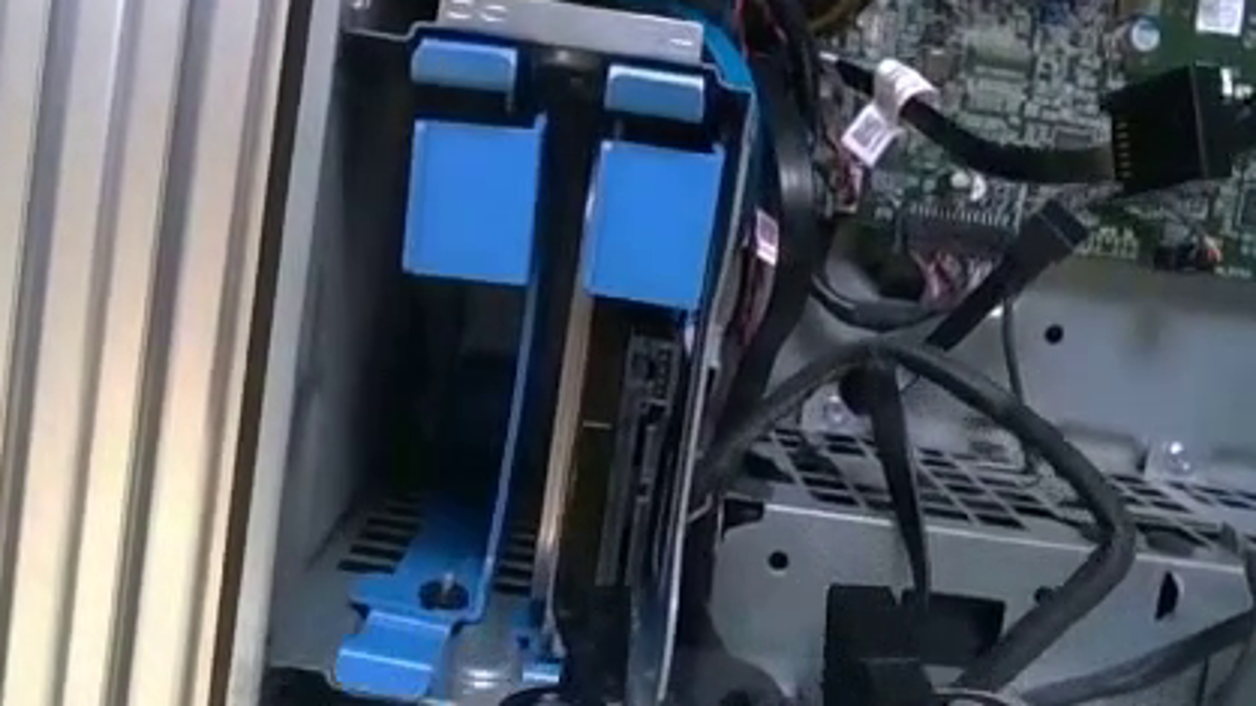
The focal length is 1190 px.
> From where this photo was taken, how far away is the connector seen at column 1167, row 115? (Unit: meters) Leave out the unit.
0.143
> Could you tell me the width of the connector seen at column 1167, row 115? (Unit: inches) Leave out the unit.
0.6
